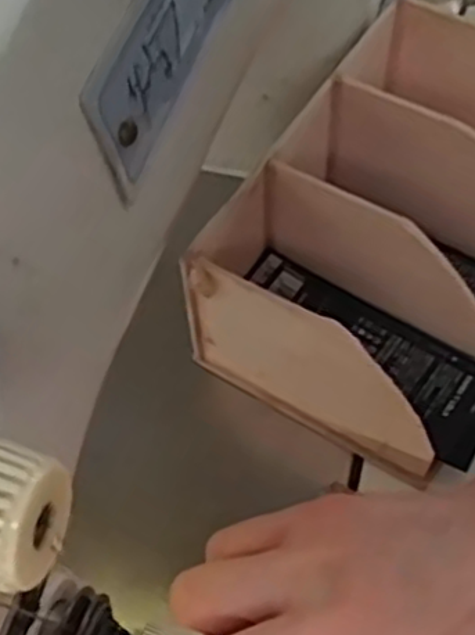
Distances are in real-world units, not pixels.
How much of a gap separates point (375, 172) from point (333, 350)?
4.02 inches

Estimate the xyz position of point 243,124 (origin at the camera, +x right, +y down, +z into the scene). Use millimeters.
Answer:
(2, -78, 360)

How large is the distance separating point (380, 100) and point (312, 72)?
3.6 centimetres

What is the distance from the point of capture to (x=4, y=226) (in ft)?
0.366

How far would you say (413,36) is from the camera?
0.347 meters

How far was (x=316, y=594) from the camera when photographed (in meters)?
0.227

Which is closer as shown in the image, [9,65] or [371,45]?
[9,65]

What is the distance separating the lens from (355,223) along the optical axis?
0.294 metres

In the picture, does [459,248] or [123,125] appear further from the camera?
[459,248]

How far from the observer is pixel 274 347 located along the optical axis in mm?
287

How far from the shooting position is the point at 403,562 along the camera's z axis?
0.766 ft

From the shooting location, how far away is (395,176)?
1.103 feet

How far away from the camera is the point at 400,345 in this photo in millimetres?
310

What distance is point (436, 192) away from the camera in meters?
0.331

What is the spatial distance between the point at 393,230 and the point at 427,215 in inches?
2.54

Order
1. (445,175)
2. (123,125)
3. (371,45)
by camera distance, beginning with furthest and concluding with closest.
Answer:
(371,45) → (445,175) → (123,125)

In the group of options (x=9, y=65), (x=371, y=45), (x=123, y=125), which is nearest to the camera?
(x=9, y=65)

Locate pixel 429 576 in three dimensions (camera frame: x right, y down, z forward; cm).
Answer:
(5.4, 7.2, 23.0)

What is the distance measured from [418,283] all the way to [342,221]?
34 millimetres

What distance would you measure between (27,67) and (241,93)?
0.244m

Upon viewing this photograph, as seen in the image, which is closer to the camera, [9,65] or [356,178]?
[9,65]

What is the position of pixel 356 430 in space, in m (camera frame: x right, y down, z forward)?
(0.042, 0.040, 0.297)

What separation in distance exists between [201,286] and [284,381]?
49mm
